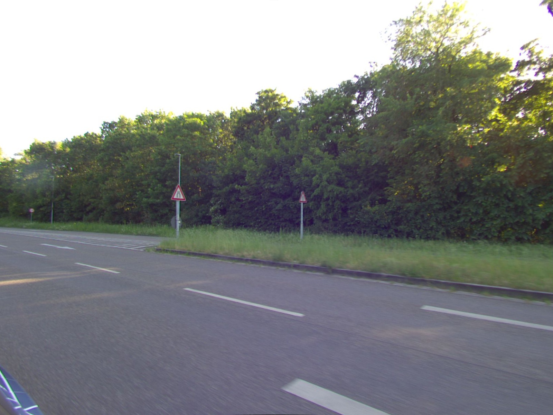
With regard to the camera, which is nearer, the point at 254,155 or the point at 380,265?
the point at 380,265

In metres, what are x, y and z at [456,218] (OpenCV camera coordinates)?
(11.74, 0.69, 22.51)

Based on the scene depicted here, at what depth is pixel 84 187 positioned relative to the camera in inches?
2145

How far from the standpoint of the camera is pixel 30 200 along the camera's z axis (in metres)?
63.3

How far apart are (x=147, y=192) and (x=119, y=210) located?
566 cm

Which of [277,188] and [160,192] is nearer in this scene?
[277,188]

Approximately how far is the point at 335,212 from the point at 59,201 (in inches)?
2076

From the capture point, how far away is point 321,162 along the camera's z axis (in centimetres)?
2818

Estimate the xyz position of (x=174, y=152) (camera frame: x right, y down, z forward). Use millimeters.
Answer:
(-12726, -6627, 42750)

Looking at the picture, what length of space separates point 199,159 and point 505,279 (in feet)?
127

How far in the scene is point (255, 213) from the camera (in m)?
32.2

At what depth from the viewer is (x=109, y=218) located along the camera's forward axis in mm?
49435

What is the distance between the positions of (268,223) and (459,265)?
2372cm

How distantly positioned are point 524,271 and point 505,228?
53.7ft

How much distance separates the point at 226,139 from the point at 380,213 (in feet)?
106

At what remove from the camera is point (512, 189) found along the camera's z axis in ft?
64.3

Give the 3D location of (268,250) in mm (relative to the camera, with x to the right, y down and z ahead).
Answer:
(-240, 1256, 10320)

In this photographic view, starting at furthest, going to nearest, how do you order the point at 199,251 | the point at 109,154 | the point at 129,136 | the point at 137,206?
the point at 129,136 → the point at 109,154 → the point at 137,206 → the point at 199,251

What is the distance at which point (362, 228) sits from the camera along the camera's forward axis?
82.6ft

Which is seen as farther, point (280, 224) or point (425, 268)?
point (280, 224)

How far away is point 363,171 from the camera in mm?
29135

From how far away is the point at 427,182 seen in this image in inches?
841

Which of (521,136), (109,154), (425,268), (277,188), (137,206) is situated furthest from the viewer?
(109,154)
